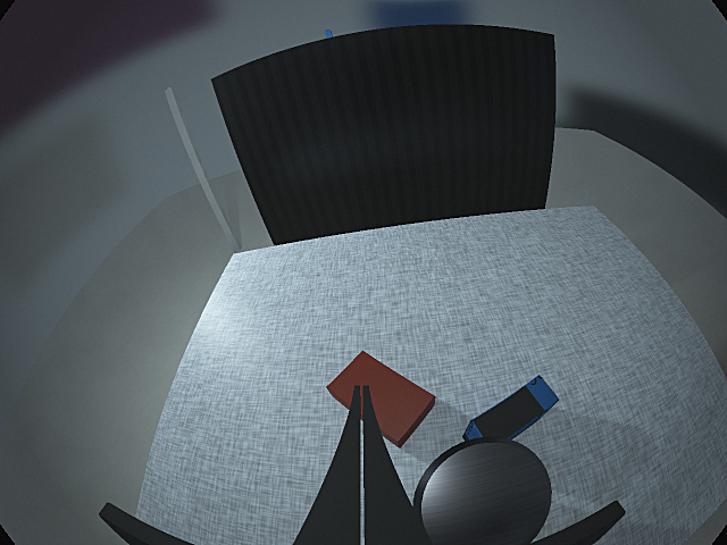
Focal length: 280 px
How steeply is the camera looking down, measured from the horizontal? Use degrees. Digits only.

40

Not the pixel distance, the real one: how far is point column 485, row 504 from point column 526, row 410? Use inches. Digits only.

4.3

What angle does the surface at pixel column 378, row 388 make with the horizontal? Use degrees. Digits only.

0

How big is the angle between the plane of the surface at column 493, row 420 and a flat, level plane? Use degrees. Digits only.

0

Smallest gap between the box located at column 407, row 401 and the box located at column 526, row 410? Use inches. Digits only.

1.6

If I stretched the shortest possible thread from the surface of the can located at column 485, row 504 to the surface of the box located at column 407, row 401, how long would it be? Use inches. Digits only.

1.6

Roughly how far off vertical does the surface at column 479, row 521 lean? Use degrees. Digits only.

90

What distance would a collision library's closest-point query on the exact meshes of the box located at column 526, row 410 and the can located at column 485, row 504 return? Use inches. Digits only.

0.3

